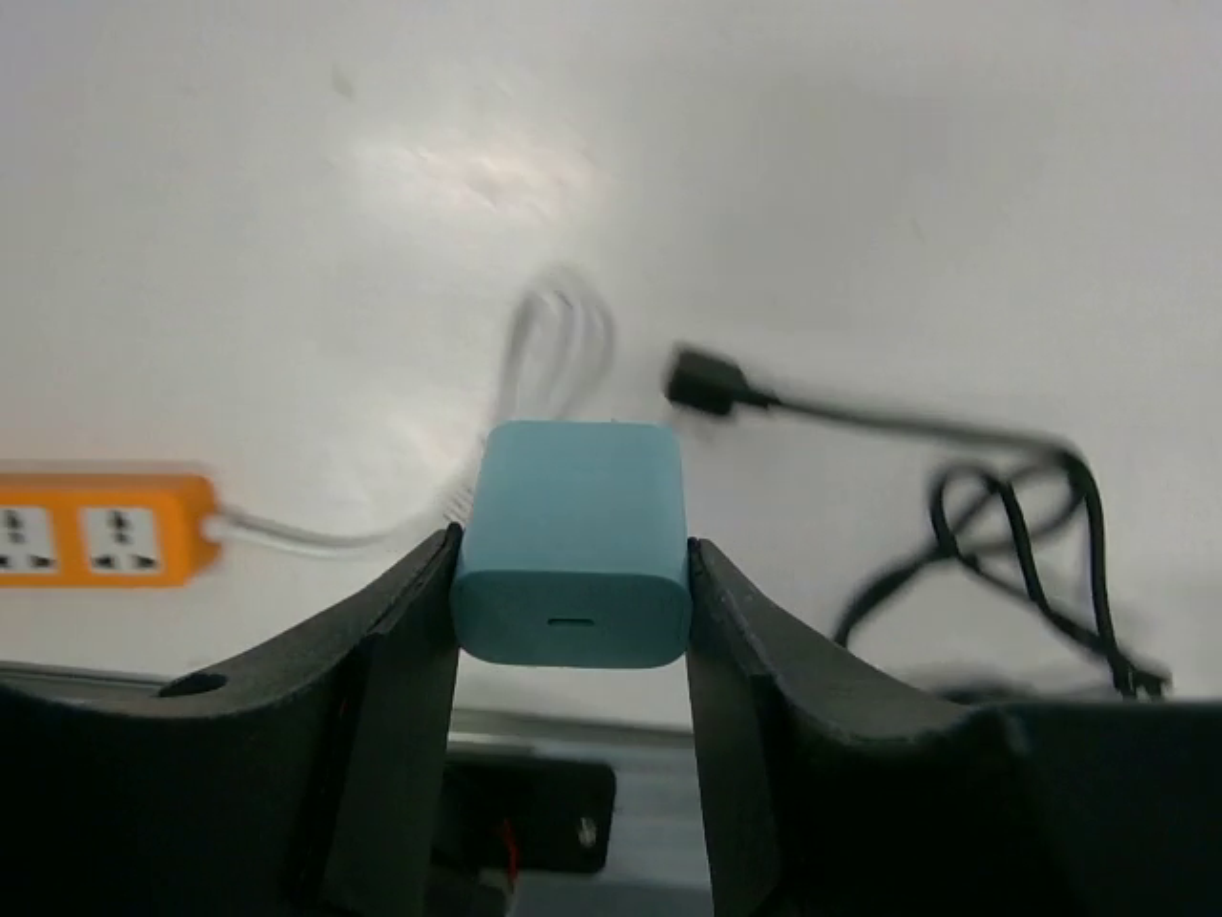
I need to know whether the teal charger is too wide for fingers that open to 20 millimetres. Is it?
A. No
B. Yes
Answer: B
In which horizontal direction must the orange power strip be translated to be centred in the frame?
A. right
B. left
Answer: A
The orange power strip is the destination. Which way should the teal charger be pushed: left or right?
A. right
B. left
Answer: B
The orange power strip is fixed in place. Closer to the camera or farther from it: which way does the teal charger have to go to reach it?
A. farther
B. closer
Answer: A
